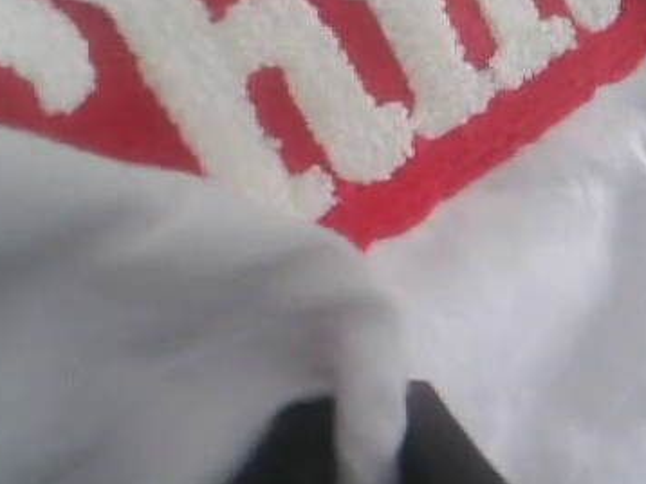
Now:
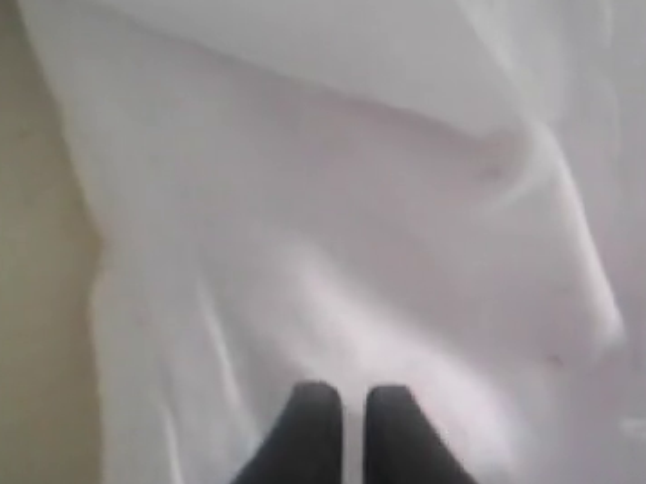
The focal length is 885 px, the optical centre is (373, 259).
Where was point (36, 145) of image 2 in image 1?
out of view
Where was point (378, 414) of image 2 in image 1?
on the gripper
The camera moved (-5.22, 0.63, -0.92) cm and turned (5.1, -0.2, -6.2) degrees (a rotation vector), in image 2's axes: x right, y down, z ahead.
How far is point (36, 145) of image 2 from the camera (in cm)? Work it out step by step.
Match in image 1: out of view, so can't triangulate
Depth by eye ~ 14.3 cm
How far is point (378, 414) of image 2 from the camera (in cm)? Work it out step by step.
Match in image 1: it moves with the camera, so can't triangulate
Depth by eye ~ 10.3 cm
